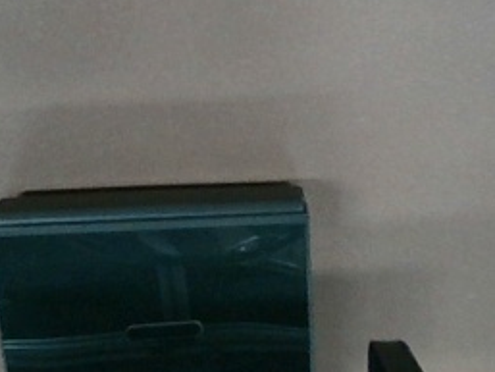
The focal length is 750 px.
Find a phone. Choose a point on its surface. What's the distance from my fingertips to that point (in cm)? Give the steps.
Where the fingertips would meet: pixel (149, 357), depth ≈ 16.4 cm
Phone: pixel (151, 353), depth ≈ 16.6 cm
Ahead = object depth - fingertip depth = 16.6 - 16.4 = 0.2 cm
Right of the fingertips ≈ 0.0 cm
Down from the fingertips ≈ 0.0 cm
Total distance = √(ahead² + right² + down²) = √(0.2² + 0.0² + 0.0²) = 0.2 cm
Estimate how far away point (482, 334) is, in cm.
17.8
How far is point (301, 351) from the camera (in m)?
0.165
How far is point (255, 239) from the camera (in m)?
0.158
